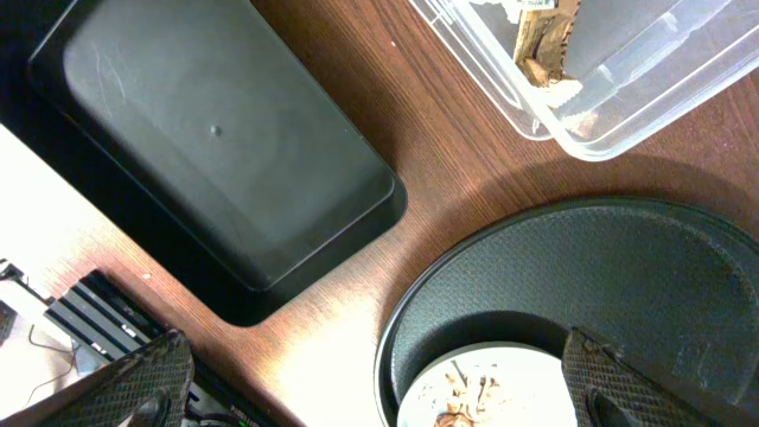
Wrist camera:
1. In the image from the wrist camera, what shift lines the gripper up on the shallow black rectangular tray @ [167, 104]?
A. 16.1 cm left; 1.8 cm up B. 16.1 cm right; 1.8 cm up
A
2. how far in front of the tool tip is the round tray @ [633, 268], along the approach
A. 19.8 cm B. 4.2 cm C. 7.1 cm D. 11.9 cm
A
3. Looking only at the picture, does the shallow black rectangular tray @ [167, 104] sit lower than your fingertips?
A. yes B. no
B
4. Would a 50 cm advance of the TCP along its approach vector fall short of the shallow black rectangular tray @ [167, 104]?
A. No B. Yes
A
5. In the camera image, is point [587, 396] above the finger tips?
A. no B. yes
A
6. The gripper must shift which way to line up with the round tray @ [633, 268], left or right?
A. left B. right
B
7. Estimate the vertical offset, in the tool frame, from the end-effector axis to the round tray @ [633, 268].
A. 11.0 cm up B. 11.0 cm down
B
